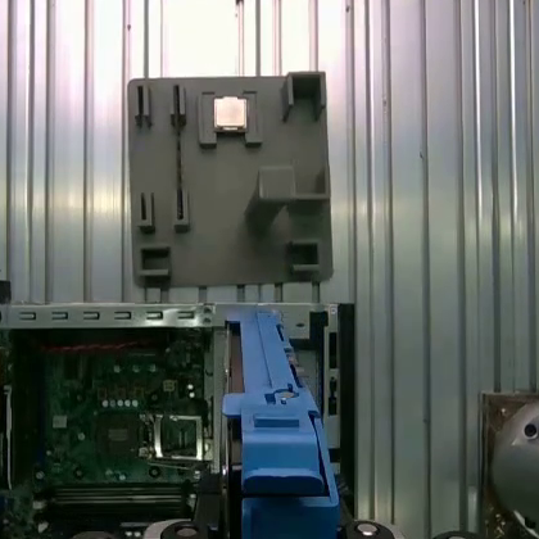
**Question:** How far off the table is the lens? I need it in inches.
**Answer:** 21.0

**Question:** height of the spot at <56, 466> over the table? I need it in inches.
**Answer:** 0.7

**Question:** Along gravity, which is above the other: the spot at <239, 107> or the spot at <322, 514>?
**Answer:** spot at <322, 514>

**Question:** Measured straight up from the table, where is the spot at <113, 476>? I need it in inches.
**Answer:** 0.8

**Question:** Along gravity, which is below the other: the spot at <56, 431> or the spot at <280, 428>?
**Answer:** spot at <56, 431>

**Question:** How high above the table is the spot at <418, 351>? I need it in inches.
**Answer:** 0.0

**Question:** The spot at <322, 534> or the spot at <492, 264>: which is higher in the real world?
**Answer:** spot at <322, 534>

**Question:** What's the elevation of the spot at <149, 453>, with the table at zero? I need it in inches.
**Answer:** 0.7

